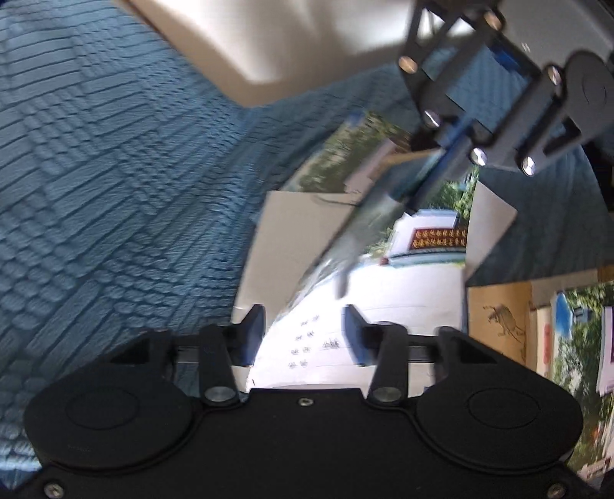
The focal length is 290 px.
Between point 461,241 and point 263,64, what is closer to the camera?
point 461,241

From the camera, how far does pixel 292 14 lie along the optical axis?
276 millimetres

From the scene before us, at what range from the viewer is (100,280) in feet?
0.456

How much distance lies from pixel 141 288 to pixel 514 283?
0.271 metres

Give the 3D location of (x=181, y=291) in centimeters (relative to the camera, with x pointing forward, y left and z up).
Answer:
(19.7, 9.6, -3.8)

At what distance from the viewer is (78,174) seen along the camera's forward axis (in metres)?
0.135

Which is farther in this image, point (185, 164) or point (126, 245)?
point (185, 164)

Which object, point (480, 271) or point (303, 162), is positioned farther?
point (303, 162)

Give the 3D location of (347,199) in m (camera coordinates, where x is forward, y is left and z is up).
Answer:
(0.245, -0.034, 0.037)

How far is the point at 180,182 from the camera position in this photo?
22.1cm

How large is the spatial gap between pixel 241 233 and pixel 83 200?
152mm

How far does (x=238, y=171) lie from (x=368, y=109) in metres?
0.151

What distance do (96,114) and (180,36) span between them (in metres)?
0.216

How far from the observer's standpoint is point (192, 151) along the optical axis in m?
0.240

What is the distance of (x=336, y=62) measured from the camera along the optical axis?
1.173 ft

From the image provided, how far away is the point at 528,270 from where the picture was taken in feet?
0.564

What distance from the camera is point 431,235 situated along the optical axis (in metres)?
0.199
